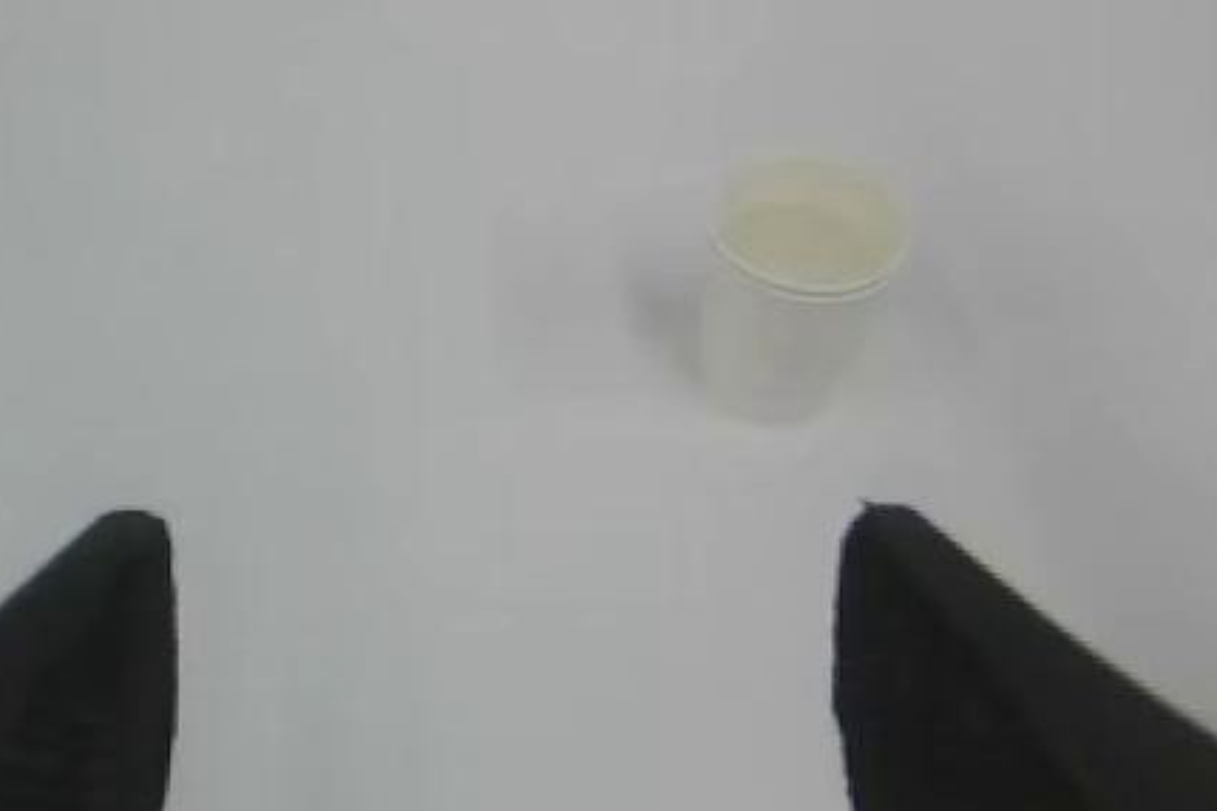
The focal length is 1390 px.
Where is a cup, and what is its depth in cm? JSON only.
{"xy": [809, 233], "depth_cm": 51.4}
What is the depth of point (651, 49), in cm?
69.5
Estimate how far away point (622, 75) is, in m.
0.68
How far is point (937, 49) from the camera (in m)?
0.70
